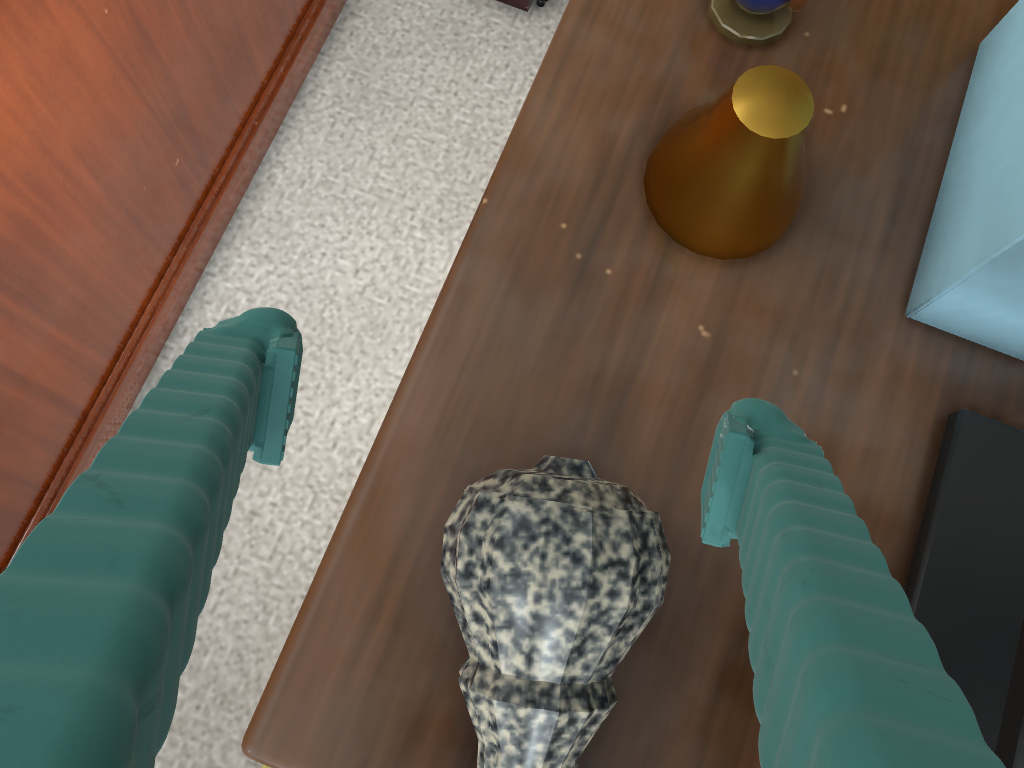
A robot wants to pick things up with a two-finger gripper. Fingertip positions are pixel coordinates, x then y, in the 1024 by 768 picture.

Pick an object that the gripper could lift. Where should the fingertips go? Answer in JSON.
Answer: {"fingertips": [[688, 102], [816, 140]]}

